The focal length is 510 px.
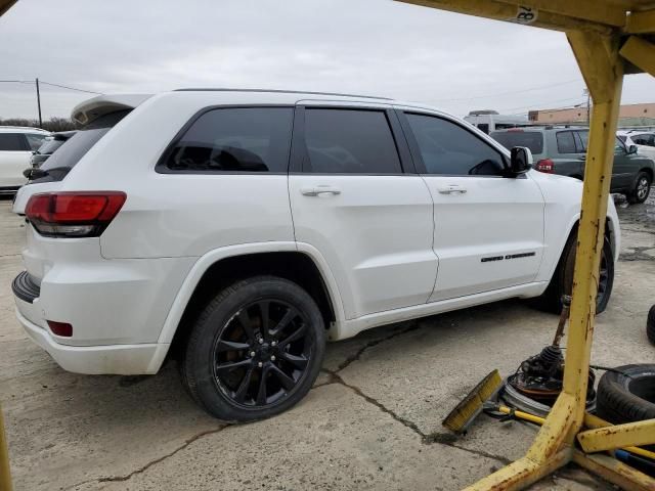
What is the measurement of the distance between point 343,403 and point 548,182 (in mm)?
2480

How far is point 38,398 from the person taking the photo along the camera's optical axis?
10.4ft

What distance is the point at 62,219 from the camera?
7.77 feet

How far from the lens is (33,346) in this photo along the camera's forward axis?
3.99 m

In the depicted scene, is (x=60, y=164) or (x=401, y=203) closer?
(x=60, y=164)

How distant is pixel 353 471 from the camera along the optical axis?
8.13 ft

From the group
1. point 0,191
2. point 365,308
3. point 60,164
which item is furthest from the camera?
point 0,191

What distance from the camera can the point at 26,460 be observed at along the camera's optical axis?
8.44 ft

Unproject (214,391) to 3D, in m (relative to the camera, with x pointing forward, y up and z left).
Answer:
(2.69, -0.76, 0.59)

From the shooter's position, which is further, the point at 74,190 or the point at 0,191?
the point at 0,191

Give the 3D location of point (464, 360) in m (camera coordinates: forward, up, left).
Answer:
(3.67, -0.82, -0.97)

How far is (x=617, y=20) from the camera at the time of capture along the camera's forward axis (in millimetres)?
2045

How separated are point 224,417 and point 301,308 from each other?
2.35 ft

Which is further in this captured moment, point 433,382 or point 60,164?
point 433,382

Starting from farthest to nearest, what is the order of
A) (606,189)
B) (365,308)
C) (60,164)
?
(365,308), (60,164), (606,189)

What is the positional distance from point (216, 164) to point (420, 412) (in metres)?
1.82

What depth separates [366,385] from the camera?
131 inches

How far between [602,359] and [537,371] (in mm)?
979

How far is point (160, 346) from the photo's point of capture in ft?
8.35

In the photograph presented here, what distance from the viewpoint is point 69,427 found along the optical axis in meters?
2.87

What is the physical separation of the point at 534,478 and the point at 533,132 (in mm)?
8822

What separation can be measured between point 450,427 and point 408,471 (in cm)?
42

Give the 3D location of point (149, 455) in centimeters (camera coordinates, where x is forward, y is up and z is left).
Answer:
(261, -107, 90)
